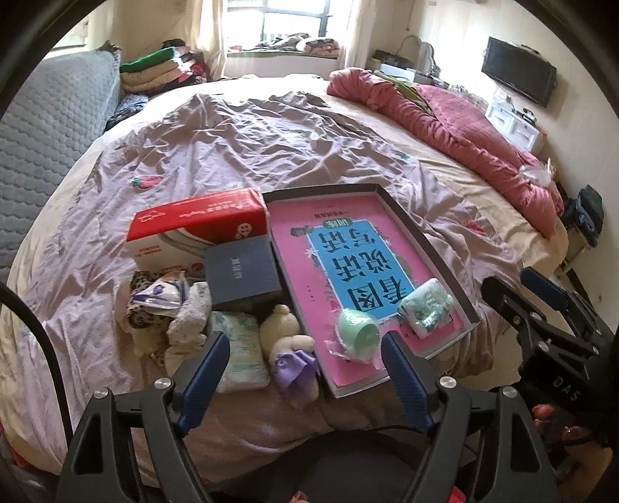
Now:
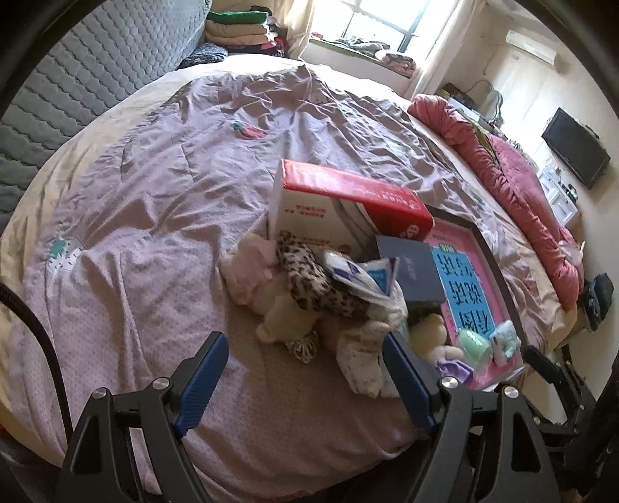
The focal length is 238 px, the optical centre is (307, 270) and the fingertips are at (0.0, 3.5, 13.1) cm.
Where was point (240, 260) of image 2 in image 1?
[117, 302]
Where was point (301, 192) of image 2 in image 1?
[137, 240]
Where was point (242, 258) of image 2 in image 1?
[117, 301]
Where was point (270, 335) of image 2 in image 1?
[140, 351]
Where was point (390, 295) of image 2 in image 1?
[183, 304]
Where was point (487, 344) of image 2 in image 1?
[364, 321]
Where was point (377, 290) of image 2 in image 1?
[175, 302]
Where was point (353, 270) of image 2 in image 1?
[156, 291]
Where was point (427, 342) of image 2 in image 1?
[271, 336]
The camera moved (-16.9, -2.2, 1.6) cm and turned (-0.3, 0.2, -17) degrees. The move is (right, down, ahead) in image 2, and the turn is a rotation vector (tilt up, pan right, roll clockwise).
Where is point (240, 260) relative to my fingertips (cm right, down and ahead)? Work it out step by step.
In image 1: (117, 302)
Lens distortion: too large to triangulate
Depth ≈ 19.7 cm
Right of the camera = (x - centre x) * depth / focal length = (240 - 307) * 19.7 / 238 = -5.5 cm
Down from the camera = (y - centre y) * depth / focal length = (260 - 270) * 19.7 / 238 = -0.8 cm
Offset = (right, down, depth) - fingertips = (-5.5, -0.8, 19.7) - (0.0, 3.5, 13.1) = (-5.5, -4.3, 6.6) cm
Between the fingers? no
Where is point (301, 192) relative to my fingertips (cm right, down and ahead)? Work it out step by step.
In image 1: (137, 240)
Lens distortion: too large to triangulate
Depth ≈ 20.2 cm
Right of the camera ≈ -0.5 cm
Down from the camera ≈ -6.9 cm
Offset = (right, down, depth) - fingertips = (-0.5, -6.9, 20.2) - (0.0, 3.5, 13.1) = (-0.5, -10.4, 7.1) cm
Between the fingers? no
